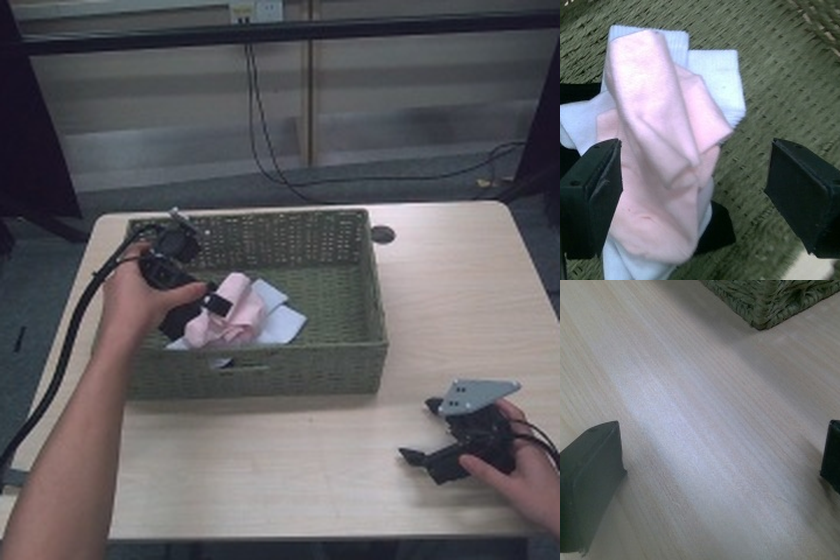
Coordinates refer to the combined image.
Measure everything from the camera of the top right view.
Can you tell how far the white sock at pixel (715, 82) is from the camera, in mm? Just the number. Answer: 231
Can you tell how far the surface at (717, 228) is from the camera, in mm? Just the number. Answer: 199
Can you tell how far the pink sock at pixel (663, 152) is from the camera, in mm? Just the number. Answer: 123
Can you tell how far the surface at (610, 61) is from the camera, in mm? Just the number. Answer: 129
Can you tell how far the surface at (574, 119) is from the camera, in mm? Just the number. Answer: 172
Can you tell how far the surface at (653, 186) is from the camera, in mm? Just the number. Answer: 156
